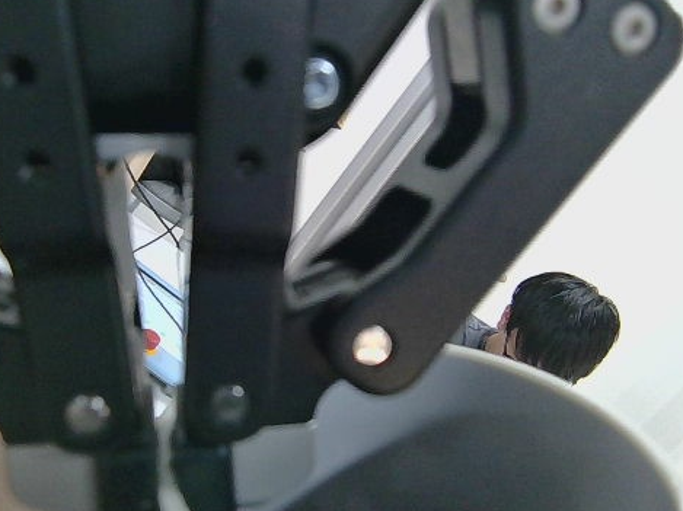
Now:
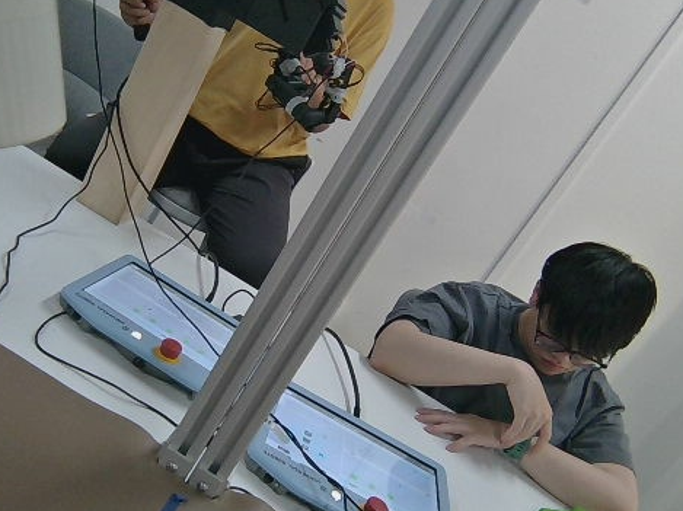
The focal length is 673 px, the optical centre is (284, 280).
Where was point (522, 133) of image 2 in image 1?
hidden
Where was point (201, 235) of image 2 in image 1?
[181, 230]
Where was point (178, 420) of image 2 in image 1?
hidden
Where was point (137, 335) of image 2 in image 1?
hidden
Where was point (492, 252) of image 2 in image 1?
hidden
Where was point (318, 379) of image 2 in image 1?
hidden
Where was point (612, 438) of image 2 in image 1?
hidden
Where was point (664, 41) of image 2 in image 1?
hidden
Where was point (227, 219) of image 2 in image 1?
hidden
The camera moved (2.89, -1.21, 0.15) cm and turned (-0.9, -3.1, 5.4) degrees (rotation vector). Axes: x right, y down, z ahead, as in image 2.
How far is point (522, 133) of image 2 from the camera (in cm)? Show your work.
Same point in image 1: hidden, so can't triangulate
Depth ≈ 228.6 cm
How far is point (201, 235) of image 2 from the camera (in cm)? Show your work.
Same point in image 1: (181, 230)
Lens distortion: small
With the camera's turn undone = (181, 230) rotated by (0.9, 3.1, -5.4) degrees = (213, 228)
Disparity in x = 213 - 201 = 12 px
Pixels from centre = 213 - 284 = -71 px
Depth = (focal length × move right - pixels from centre × move ahead) / disparity = (673 × 2.89 - (-71) × 0.15) / 12 = (1944.97 - (-10.65)) / 12 = 1955.62 / 12 = 163.0 cm
